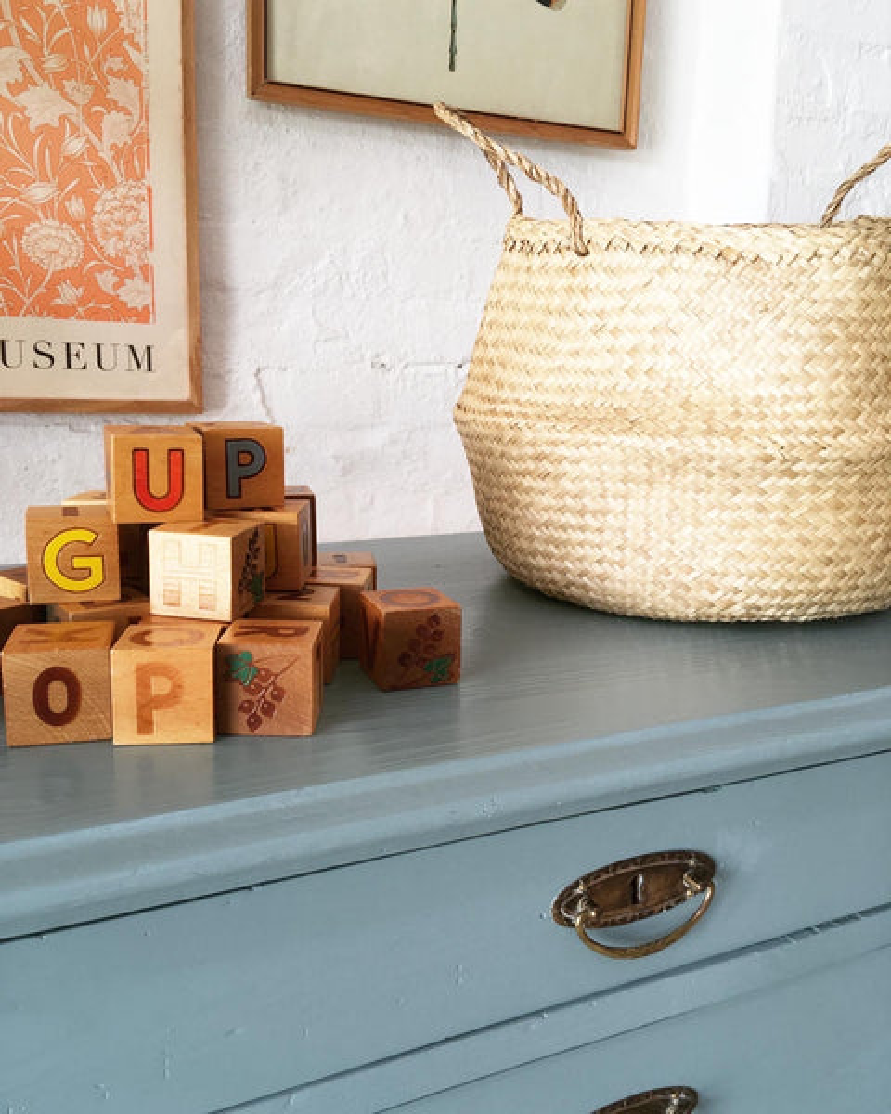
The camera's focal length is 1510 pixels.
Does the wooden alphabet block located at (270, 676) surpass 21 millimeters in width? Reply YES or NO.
YES.
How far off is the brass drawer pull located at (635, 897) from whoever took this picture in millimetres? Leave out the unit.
754
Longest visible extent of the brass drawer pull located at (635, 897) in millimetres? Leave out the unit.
81
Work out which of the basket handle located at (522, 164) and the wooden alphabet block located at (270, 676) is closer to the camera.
wooden alphabet block
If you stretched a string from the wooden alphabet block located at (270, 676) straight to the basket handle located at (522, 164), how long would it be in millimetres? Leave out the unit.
337
